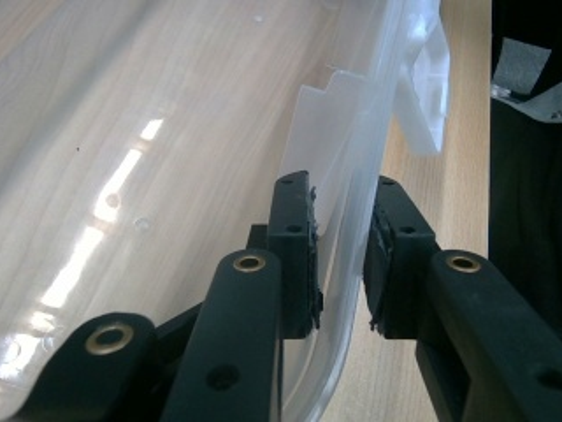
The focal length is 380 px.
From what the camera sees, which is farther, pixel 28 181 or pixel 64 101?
pixel 64 101

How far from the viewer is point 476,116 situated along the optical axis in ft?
0.805

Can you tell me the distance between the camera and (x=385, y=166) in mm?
215

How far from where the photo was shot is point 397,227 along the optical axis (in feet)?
0.270

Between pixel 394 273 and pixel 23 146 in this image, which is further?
pixel 23 146

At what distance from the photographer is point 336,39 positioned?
25.9cm

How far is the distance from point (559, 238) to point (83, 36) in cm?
31.9

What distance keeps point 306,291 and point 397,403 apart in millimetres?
107

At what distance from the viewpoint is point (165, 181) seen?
0.190 meters

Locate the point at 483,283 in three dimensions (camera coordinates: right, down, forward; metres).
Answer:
(0.037, 0.013, 0.067)

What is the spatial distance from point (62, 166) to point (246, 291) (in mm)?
156

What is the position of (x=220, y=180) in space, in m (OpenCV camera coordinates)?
(-0.030, -0.015, 0.195)

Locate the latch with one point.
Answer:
(424, 87)

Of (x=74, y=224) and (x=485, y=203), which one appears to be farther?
(x=485, y=203)

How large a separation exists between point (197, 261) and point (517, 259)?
0.704 ft

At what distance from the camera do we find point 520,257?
9.83 inches

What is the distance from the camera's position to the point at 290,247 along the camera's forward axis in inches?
3.28

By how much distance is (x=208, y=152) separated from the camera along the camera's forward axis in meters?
0.201
